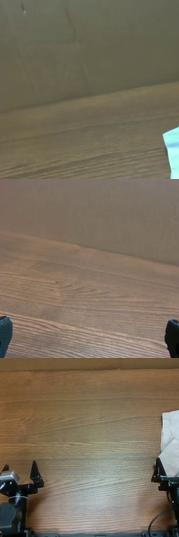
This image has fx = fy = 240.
[INFO] the point at (98,7) range from camera: 57.1 centimetres
[INFO] the point at (116,72) or the point at (110,176) farther away: the point at (116,72)
[INFO] the point at (162,122) camera range: 44.9 centimetres
[INFO] closest between the point at (63,166) and the point at (54,92): the point at (63,166)
[INFO] range to the point at (118,49): 60.7 centimetres
[INFO] the point at (116,72) / the point at (118,49) distance: 6.2 centimetres
